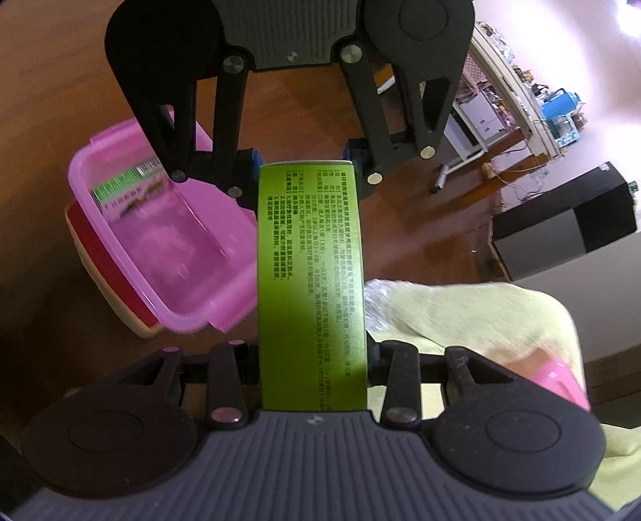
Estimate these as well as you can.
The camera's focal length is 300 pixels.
[INFO] point (220, 211) z-depth: 14 inches.
[INFO] distance from camera to the open pink plastic bin at pixel (168, 256): 14 inches.
[INFO] distance camera to point (371, 363): 4 inches.
[INFO] lens-to-point (349, 238) distance: 4 inches.
[INFO] closer to viewer point (243, 132) vs point (277, 396): Point (277, 396).
[INFO] point (494, 340) distance from lens: 11 inches.
[INFO] measured depth of point (496, 182): 61 inches.
